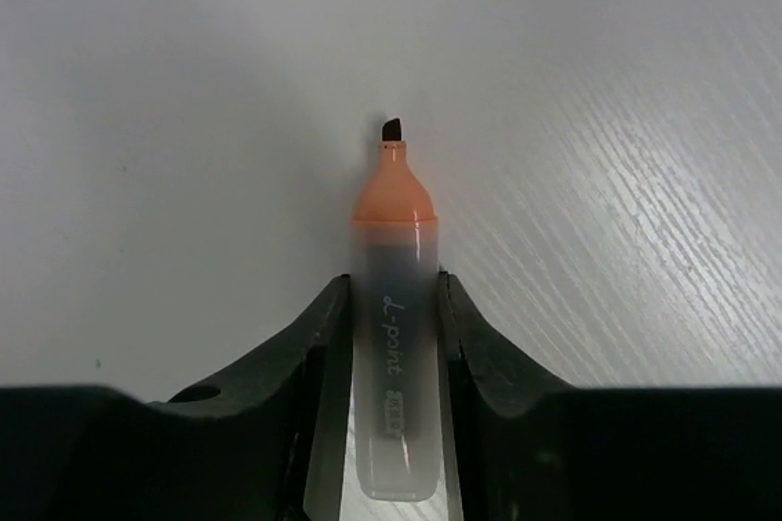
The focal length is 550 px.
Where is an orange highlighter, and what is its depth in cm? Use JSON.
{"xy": [393, 215], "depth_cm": 13.3}
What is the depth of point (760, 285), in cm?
14.9
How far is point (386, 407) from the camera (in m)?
0.140
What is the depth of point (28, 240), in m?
0.153
